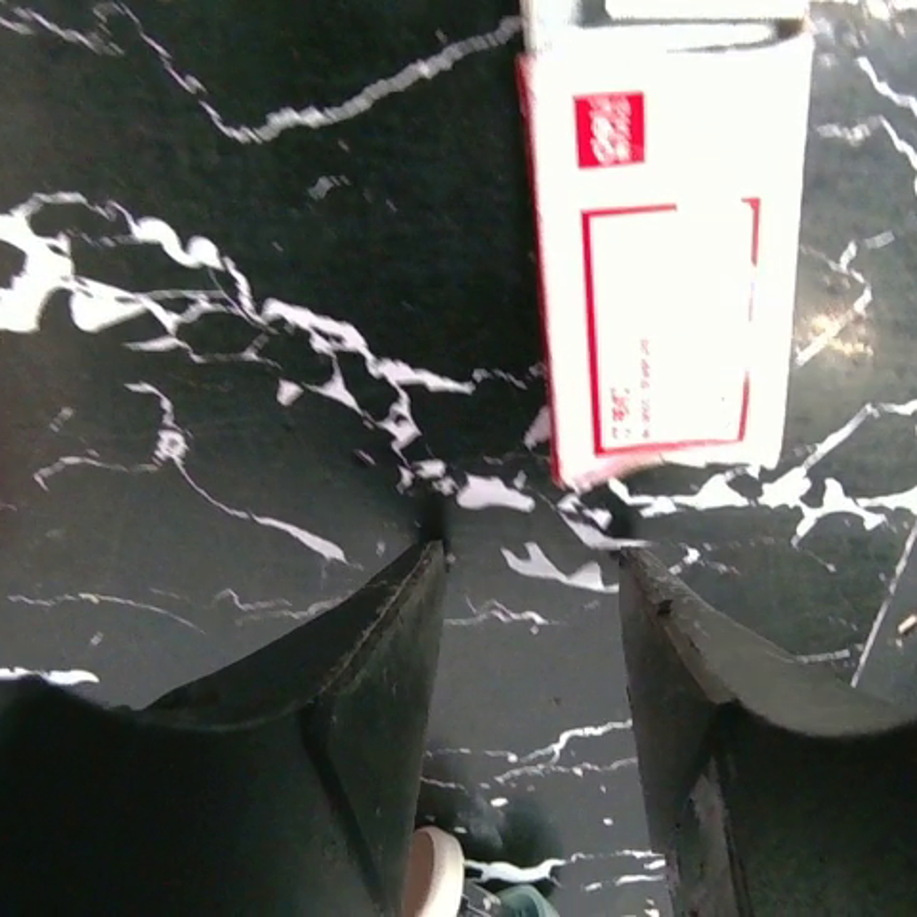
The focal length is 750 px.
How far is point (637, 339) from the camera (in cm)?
11.9
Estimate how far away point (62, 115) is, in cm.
11.0
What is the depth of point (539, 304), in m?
0.123
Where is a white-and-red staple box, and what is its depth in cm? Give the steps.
Pixel: (667, 287)
Edge pixels: (535, 244), (797, 244)
Size in pixels = 797 − 535 = 262 px
True size ≈ 4.0 cm
Depth = focal length × true size / size in pixels = 750 × 4.0 / 262 = 11.5 cm
